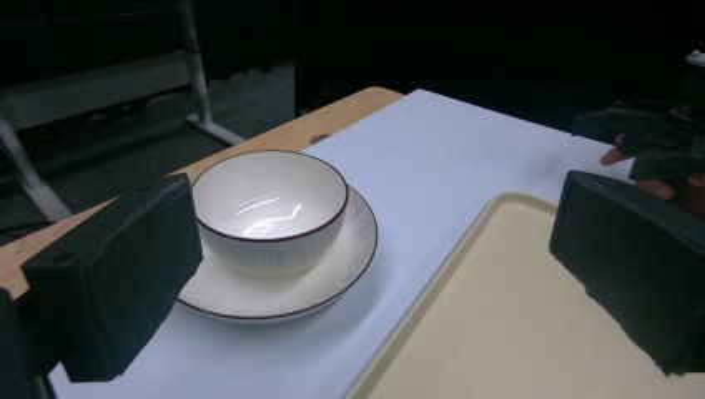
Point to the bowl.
271,206
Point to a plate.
333,275
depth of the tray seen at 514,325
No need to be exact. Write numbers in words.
eleven inches
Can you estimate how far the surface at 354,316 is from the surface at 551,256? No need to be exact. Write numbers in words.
eight inches
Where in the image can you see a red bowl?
not in view
